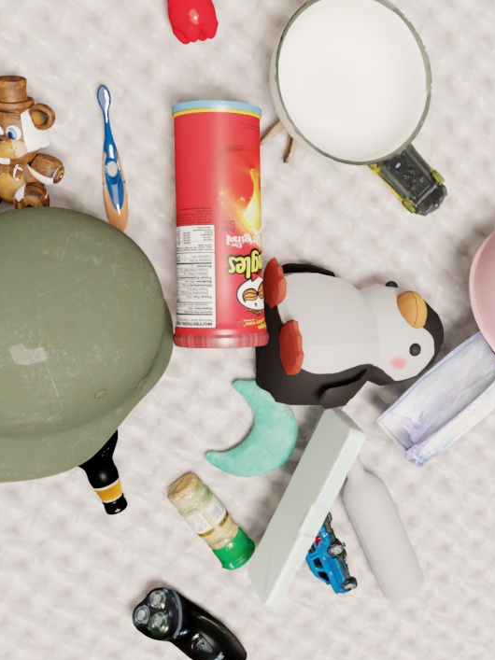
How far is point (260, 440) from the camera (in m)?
0.880
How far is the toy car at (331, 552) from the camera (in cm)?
93.1
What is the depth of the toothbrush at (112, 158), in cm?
79.1
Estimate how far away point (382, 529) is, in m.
0.921
